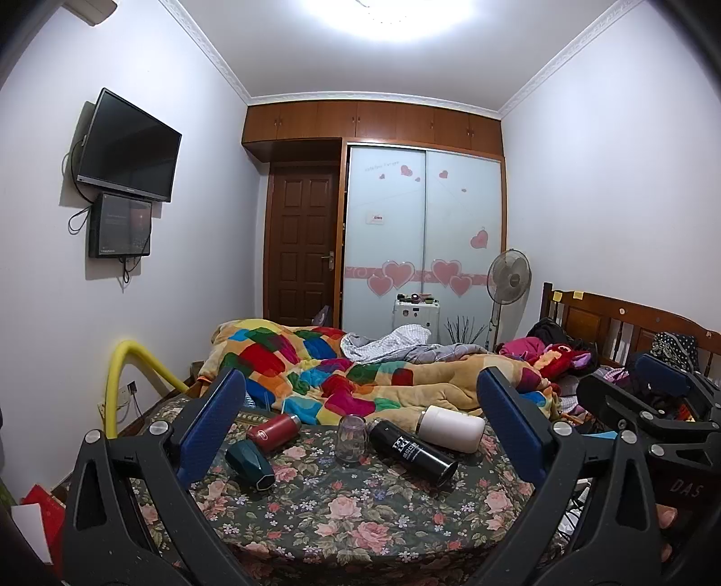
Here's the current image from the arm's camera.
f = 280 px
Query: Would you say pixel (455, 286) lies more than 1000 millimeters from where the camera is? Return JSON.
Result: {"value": true}
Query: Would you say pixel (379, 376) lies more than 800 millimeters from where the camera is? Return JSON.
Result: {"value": true}
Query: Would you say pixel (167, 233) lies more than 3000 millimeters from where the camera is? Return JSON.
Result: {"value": false}
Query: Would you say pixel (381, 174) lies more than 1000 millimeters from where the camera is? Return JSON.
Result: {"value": true}
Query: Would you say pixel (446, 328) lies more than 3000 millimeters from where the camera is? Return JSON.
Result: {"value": false}
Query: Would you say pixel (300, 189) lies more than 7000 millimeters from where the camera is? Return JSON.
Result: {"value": false}
